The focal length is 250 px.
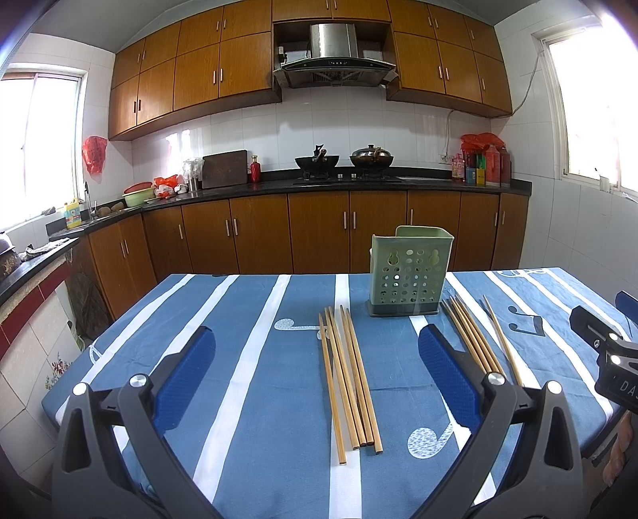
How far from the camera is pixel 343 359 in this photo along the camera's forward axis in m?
0.31

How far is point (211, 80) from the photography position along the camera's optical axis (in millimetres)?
1323

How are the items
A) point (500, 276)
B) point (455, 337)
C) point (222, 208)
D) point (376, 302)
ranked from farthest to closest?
point (222, 208)
point (500, 276)
point (376, 302)
point (455, 337)

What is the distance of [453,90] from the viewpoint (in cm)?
133.4

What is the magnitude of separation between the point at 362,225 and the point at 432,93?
119.5cm

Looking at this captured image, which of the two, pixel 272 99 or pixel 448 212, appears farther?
pixel 272 99

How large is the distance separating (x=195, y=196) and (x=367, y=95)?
159.8 cm

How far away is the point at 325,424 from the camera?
220mm

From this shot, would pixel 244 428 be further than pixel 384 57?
No

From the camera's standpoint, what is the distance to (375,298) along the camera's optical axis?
398 millimetres

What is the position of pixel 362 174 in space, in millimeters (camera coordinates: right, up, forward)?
(324, 628, 1692)

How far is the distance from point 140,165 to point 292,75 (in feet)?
5.71

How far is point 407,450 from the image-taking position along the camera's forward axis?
178 millimetres

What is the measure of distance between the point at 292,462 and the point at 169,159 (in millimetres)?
2488

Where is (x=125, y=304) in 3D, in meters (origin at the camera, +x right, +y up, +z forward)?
(-1.324, -0.303, 1.280)

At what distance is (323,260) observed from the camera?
1.62m

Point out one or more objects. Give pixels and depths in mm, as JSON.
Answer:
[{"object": "blue striped tablecloth", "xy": [255, 359], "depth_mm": 319}, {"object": "counter", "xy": [319, 188], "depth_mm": 1450}, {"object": "green perforated utensil holder", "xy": [411, 271], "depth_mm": 372}]

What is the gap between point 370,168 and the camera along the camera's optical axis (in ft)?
5.32
